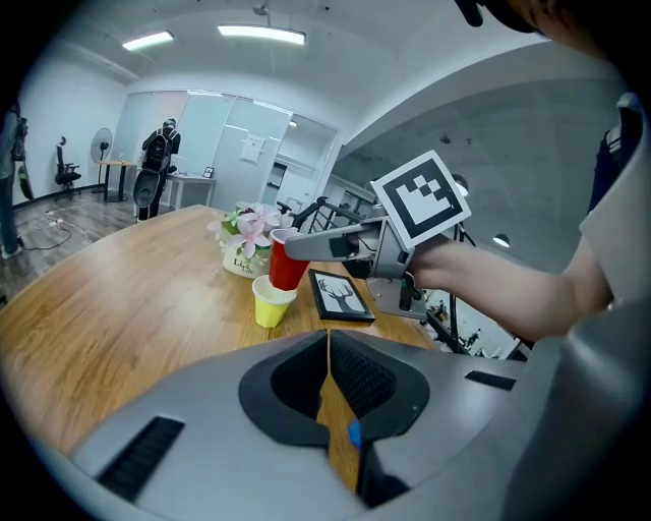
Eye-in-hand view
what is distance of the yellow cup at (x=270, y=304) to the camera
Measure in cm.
22.3
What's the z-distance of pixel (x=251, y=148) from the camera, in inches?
90.6
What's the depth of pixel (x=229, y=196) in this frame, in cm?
255.7
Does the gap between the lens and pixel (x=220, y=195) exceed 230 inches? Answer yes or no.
no
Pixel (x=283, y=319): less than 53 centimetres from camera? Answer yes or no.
yes
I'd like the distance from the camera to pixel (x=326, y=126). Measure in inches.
92.9
